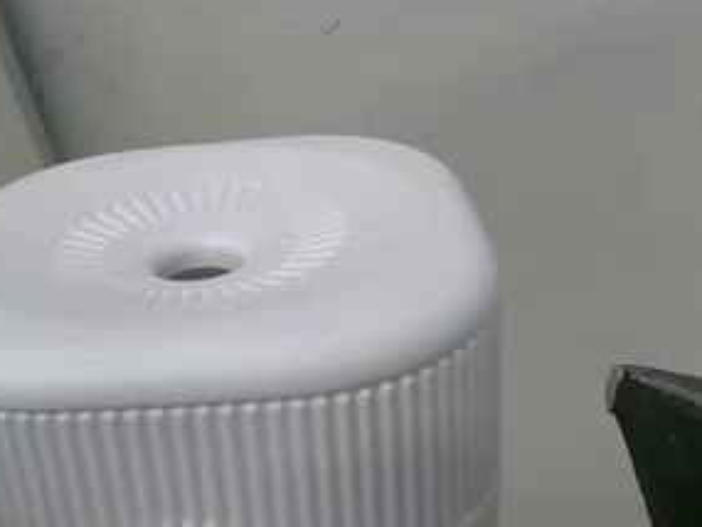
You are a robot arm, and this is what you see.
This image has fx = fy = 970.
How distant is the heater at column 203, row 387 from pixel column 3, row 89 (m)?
0.172 m
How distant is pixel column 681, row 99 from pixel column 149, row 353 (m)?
0.176 m
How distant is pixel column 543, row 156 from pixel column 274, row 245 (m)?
0.157 m
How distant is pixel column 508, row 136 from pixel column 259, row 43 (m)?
0.062 m
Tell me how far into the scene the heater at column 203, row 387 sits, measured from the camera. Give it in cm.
6.8 cm
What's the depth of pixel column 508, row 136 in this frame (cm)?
23.2 cm
